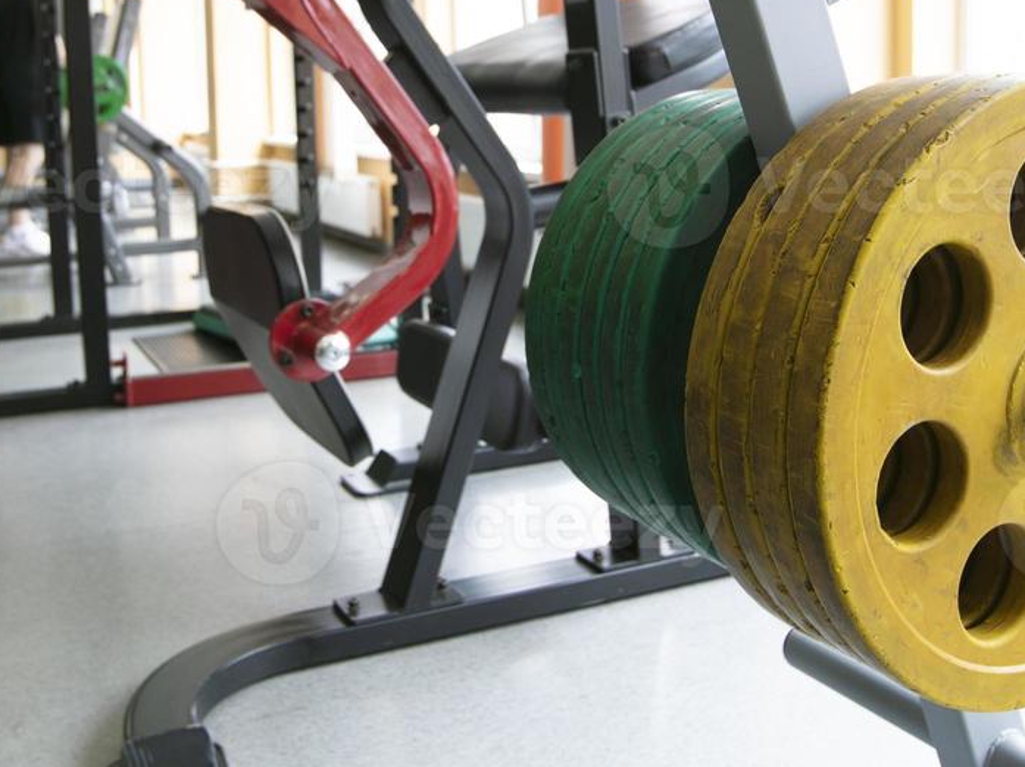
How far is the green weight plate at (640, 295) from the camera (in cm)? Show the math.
Endpoints: (712, 89), (663, 537)
Real size ≈ 34.5 cm
Size in the image = √((712 - 663)² + (537 - 89)²) = 451 px
Focal length ≈ 1210 px
Distance = focal length · real size / size in the image = 1210 · 34.5 / 451 = 92.6 cm
